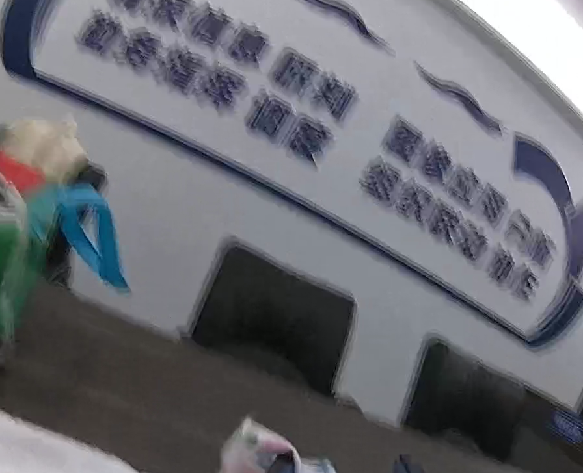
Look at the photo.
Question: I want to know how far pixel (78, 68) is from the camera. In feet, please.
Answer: Depth: 6.9 ft.

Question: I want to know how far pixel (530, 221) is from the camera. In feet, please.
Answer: Depth: 9.1 ft.

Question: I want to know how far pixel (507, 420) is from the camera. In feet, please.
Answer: Depth: 4.7 ft.

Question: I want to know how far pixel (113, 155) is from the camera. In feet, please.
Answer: Depth: 7.1 ft.

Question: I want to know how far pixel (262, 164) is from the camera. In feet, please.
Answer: Depth: 7.7 ft.

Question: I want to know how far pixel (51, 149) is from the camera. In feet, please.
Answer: Depth: 4.6 ft.

